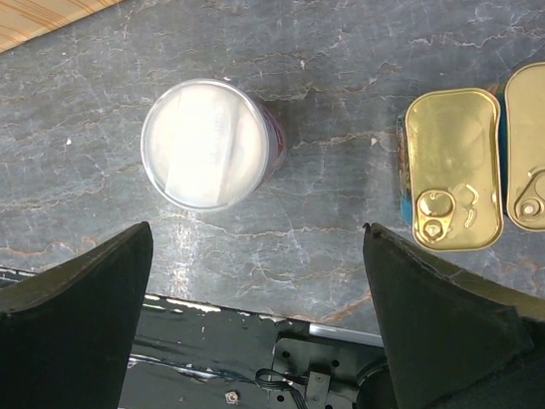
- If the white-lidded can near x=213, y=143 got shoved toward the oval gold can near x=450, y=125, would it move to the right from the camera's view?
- yes
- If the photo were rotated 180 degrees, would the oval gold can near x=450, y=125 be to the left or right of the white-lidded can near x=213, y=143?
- left
